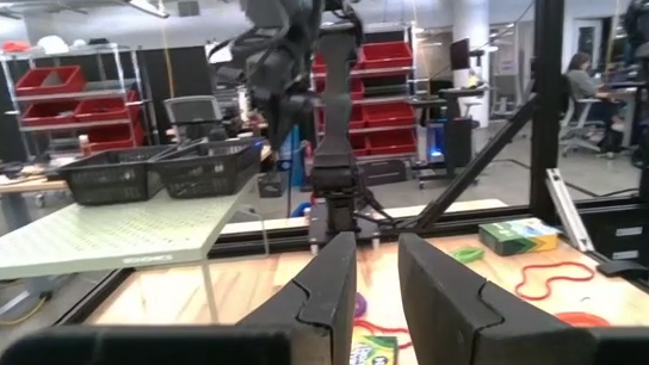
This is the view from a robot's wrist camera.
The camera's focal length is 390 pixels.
Prompt: Can you tell if point (x=450, y=115) is closer to the camera than point (x=179, y=261)? (Y/N)
Response: N

Prompt: What's the distance from my viewpoint to point (x=12, y=186)? Tell me briefly.
Response: Maybe 1.78 metres.

Prompt: Which is closer to the camera if you compare point (x=424, y=267) and point (x=483, y=66)? Answer in a sentence.
Response: Point (x=424, y=267) is in front.

Prompt: At what distance from the camera does point (x=170, y=14) appear? Tell me briefly.
Response: 4.38 metres, roughly.

Prompt: Depth to point (x=44, y=121), please. Tell me briefly.
Response: Around 3.97 metres.

Prompt: Tell me how far it is between point (x=424, y=267) and point (x=170, y=14). Tell me briefly.
Response: 5.00 metres or so.

